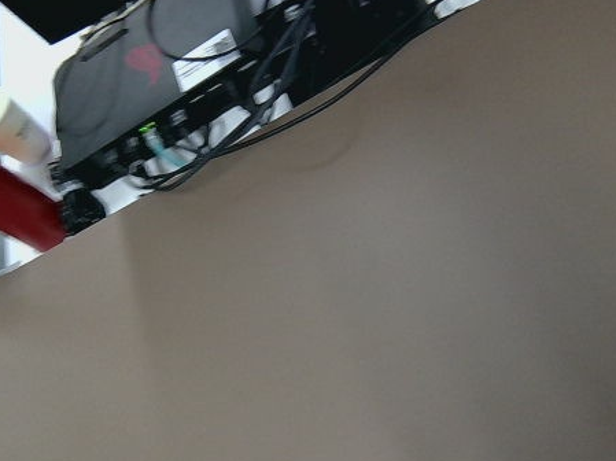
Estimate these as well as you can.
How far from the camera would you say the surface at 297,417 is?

50.7 cm

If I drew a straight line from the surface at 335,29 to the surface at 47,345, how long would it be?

44.9 cm

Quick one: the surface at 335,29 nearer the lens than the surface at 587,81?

no

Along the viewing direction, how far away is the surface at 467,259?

48.8 cm

